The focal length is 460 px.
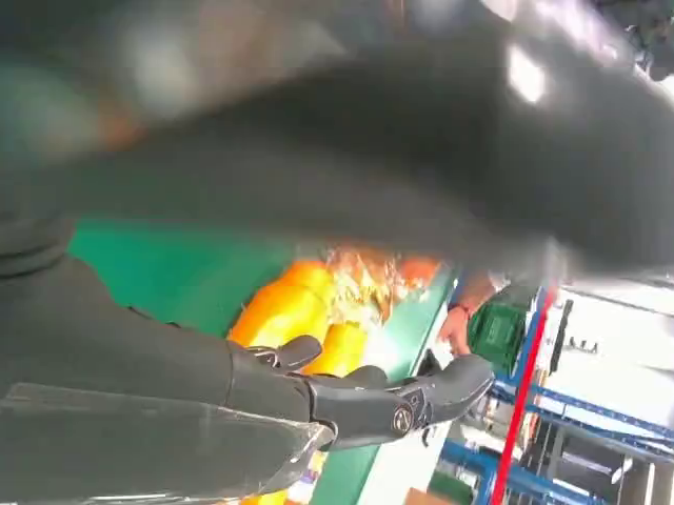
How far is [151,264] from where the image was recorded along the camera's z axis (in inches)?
13.00

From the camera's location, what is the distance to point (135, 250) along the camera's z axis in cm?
31.7

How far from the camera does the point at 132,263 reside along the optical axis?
12.47 inches

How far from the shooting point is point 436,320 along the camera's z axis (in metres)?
0.96

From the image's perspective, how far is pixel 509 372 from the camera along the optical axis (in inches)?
107.70

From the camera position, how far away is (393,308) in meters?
0.74

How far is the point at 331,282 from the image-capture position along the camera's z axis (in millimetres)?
457

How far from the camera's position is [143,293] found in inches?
12.97
